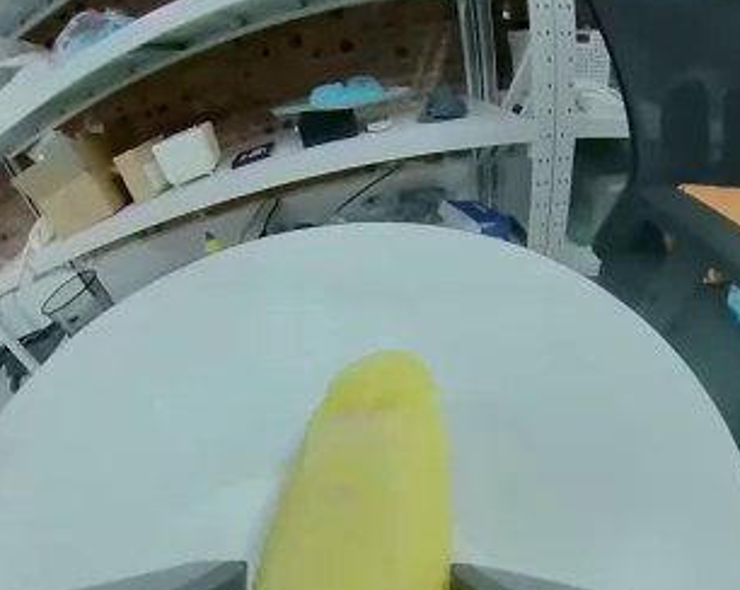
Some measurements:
The surface at (392, 66) — depth? Tell me briefly.
About 127 centimetres.
Does the surface at (646, 276) or the surface at (441, 194) sit farther from the camera? Tell me briefly.
The surface at (441, 194) is further away.
Camera-to-surface at (509, 257) range? Tell me briefly.
Roughly 26 centimetres.
From the camera, how far is the surface at (8, 463)? Tell me briefly.
Around 19 centimetres.
What's the camera's distance to the surface at (131, 276)? Tell me briefly.
151 centimetres from the camera.
